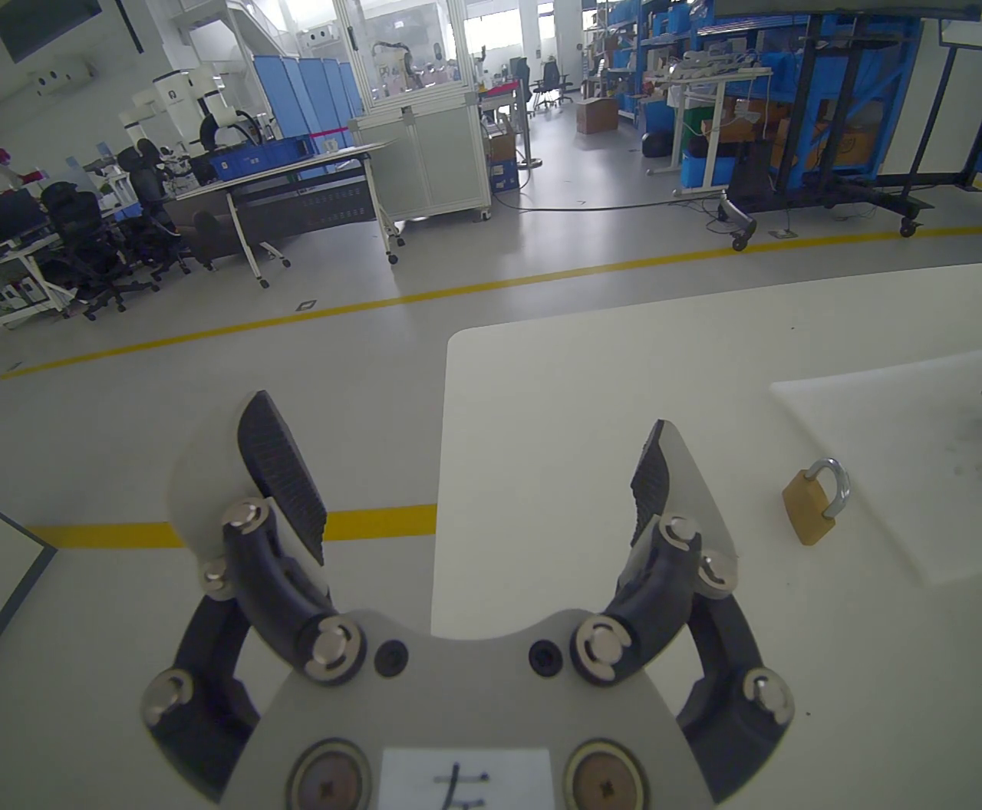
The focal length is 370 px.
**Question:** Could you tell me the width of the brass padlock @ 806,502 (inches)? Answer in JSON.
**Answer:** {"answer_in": 1.4}

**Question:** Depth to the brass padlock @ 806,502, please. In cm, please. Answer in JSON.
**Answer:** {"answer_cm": 24.6}

